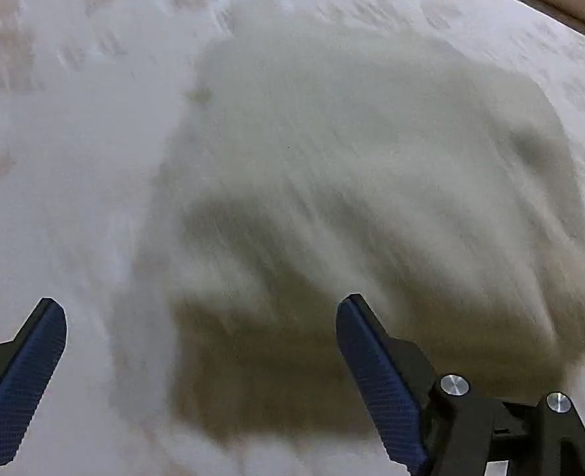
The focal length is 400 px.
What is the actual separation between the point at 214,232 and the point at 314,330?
5.7cm

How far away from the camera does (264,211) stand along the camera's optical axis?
0.519ft

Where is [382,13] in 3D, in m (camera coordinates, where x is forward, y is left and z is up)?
(0.414, -0.117, 0.254)

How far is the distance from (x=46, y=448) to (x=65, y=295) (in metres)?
0.08

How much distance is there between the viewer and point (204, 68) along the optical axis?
0.993 feet

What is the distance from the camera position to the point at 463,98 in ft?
0.75

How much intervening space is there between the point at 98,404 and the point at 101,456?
0.086ft

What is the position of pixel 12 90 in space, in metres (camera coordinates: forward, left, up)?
(0.247, 0.217, 0.115)

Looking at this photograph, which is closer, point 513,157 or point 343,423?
point 343,423

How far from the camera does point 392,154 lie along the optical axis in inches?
7.29

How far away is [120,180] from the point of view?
0.754ft

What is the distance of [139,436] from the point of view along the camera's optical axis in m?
0.16

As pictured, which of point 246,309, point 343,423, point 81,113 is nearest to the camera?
point 246,309

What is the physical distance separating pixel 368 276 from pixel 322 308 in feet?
0.07

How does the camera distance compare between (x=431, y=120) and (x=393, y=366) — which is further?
(x=431, y=120)

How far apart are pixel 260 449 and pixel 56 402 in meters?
0.10

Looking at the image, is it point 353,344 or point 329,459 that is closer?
point 353,344

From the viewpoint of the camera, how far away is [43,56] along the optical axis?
0.27 m

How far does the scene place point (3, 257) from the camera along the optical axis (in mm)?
184

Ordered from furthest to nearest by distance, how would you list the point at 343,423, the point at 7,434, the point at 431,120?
the point at 431,120 > the point at 343,423 > the point at 7,434

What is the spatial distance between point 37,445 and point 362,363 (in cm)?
15.4

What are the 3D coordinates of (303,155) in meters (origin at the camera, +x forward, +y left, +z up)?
(0.171, -0.005, 0.035)

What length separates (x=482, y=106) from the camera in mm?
231
